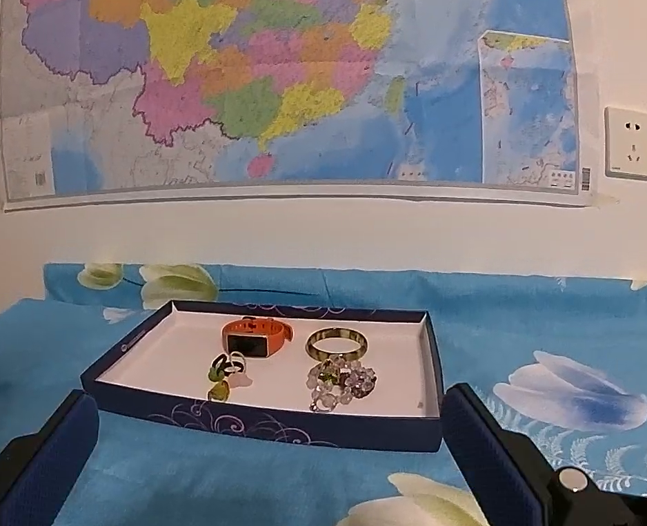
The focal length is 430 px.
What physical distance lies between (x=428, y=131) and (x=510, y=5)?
20.3 cm

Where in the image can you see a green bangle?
(336, 344)

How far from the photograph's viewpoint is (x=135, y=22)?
1.592 ft

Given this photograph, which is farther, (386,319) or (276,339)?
(386,319)

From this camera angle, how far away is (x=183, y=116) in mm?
517

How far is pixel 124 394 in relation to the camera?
30.2 cm

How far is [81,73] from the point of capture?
1.701ft

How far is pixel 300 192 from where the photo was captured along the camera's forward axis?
1.721ft

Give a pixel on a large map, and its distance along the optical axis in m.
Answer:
(286, 5), 0.454 m

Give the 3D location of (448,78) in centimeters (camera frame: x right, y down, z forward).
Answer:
(15.4, -21.8, 45.7)

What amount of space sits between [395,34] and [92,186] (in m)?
0.481

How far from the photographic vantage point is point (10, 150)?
1.880ft

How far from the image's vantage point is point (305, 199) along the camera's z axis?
52.6cm

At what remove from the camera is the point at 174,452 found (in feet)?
0.899

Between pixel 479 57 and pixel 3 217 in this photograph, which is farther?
pixel 3 217

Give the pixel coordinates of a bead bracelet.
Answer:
(339, 381)

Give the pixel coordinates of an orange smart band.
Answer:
(256, 336)

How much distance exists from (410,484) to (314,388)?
0.425ft

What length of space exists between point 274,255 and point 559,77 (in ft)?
1.448

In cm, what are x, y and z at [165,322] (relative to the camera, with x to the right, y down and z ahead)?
(-18.1, 6.9, 46.2)

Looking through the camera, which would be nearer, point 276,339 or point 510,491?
point 510,491
